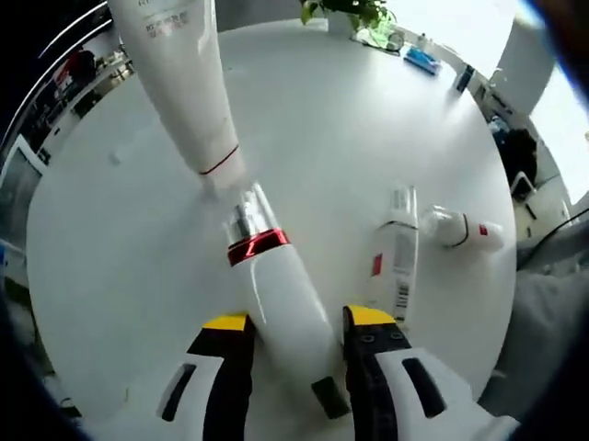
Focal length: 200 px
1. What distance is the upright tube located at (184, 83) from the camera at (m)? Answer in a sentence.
From the viewpoint of this photo, the upright tube located at (184, 83) is 0.067 meters away.
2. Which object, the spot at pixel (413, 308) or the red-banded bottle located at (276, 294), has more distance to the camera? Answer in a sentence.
Seen from the camera, of the spot at pixel (413, 308) and the red-banded bottle located at (276, 294) the further one is the spot at pixel (413, 308).
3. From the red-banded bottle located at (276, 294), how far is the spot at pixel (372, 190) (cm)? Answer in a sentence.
distance from the red-banded bottle located at (276, 294) to the spot at pixel (372, 190) is roughly 12.7 centimeters
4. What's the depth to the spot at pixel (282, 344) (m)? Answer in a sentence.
Relative to the camera, the spot at pixel (282, 344) sits at a depth of 0.079 meters.
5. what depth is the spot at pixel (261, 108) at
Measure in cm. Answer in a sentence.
The spot at pixel (261, 108) has a depth from the camera of 21.4 centimeters.
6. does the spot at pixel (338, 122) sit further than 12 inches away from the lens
Nope
